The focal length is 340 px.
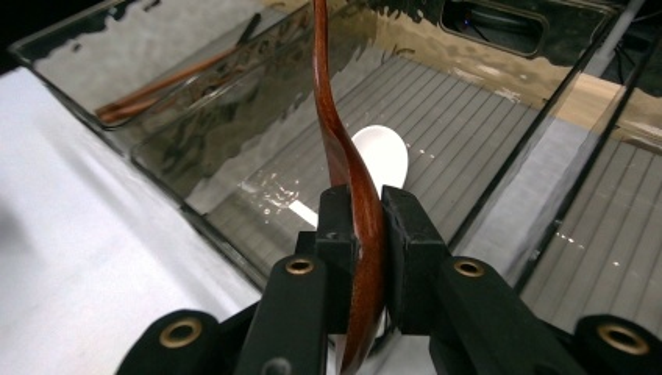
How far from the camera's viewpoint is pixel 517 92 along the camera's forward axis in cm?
27.3

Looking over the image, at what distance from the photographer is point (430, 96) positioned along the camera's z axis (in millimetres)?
288

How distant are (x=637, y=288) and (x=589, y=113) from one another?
12.9 cm

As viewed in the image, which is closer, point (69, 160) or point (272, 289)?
point (272, 289)

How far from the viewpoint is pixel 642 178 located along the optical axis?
22.1cm

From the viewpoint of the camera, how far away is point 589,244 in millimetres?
198

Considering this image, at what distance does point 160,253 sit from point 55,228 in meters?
0.09

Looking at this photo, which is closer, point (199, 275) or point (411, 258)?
point (411, 258)

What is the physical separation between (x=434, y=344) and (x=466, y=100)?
9.81 inches

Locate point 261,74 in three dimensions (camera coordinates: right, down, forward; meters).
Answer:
(-0.049, -0.079, 0.238)

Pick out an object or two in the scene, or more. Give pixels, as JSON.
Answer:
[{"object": "dark red-brown wooden spoon", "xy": [344, 149]}]

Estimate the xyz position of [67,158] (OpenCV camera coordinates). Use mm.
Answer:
(-224, -25, 286)

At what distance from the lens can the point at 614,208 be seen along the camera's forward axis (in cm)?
21.1

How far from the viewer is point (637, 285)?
18.3cm

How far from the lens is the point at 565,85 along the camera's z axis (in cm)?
17.5

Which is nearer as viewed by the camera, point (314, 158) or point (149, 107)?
point (149, 107)

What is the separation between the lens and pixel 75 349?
0.19 meters

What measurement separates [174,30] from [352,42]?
182 millimetres
